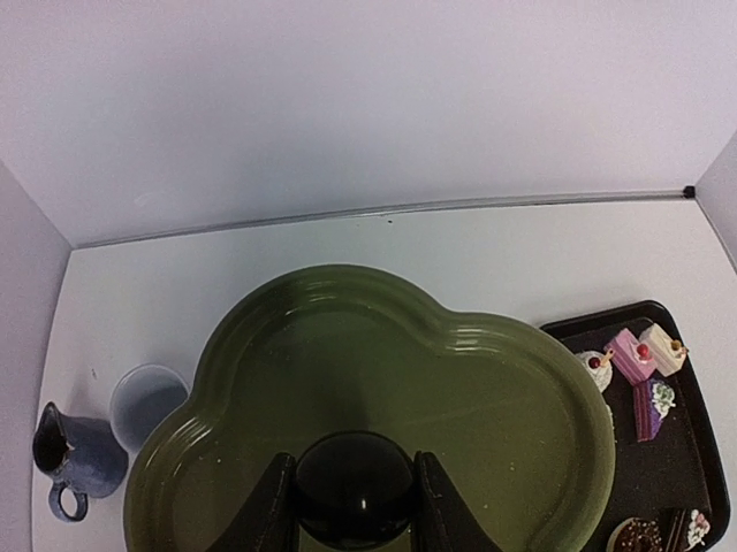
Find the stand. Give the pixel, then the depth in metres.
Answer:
(380, 368), 0.162 metres

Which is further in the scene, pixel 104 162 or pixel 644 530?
pixel 104 162

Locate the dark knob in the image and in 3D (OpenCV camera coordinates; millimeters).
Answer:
(352, 466), at (-1, 43, 77)

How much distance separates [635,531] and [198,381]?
0.44m

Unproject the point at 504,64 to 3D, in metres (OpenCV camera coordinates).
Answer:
(0.159, -0.221, 0.365)

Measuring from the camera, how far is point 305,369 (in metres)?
0.16

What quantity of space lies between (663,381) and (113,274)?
0.75 metres

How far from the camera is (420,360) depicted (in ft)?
0.53

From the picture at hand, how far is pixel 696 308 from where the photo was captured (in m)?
0.44

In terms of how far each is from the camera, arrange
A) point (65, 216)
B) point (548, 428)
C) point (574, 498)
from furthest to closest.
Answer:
point (65, 216) > point (548, 428) > point (574, 498)

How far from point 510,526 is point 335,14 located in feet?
1.27

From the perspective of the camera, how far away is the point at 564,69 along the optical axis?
37.0 cm

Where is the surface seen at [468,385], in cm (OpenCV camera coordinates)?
(4.6, 4.9, 15.4)

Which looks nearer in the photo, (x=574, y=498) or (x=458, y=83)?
(x=574, y=498)

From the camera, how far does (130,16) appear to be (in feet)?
0.86

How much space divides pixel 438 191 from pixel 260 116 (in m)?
0.26

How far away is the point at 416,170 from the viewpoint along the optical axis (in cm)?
49.0

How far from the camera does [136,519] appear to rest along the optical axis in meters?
0.12

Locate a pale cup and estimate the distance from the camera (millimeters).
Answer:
(146, 403), 322 millimeters

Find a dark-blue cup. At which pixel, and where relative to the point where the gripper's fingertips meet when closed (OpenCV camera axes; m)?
(70, 458), offset (-0.272, 0.127, 0.178)

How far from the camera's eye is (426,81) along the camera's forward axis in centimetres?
37.8
